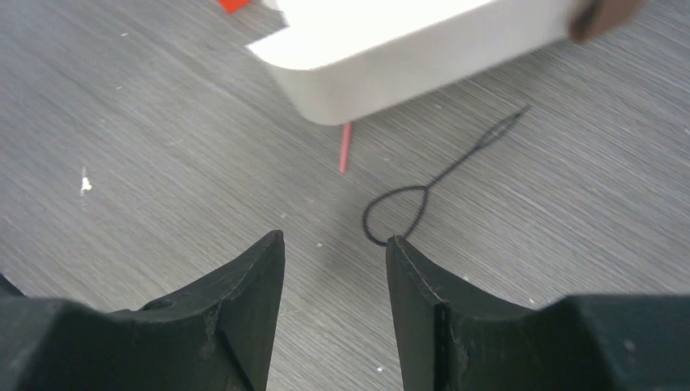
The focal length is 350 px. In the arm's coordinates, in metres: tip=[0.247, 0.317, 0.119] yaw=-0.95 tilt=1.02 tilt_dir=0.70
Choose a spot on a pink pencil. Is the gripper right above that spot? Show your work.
Pink pencil: pixel (343, 158)
Where the gripper would land: (354, 246)
Error right in the image ≈ -0.007 m
Error up in the image ≈ 0.063 m
Image right, in the arm's axes = (cos(yaw), sin(yaw)) = (cos(-0.95), sin(-0.95)) = (0.582, -0.813)
Image up, in the arm's axes = (-sin(yaw), cos(yaw)) = (0.813, 0.582)
Move = error right · image right + error up · image up = -0.007 · (0.582, -0.813) + 0.063 · (0.813, 0.582) = (0.047, 0.042) m
New position = tip + move = (0.247, 0.317) + (0.047, 0.042) = (0.294, 0.359) m
Distance to move = √(0.047² + 0.042²) = 0.063 m
Lined up (within 0.02 m)? 0.063 ≥ 0.02, so no
